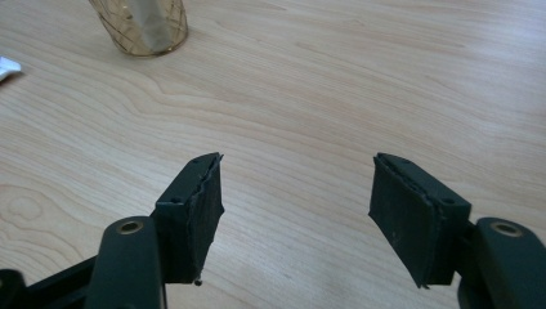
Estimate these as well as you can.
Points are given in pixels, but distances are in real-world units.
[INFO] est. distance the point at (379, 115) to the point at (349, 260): 11.1 cm
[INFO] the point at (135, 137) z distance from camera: 20.2 cm
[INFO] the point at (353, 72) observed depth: 23.6 cm
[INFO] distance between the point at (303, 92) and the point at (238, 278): 14.6 cm
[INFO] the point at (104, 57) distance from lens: 25.9 cm
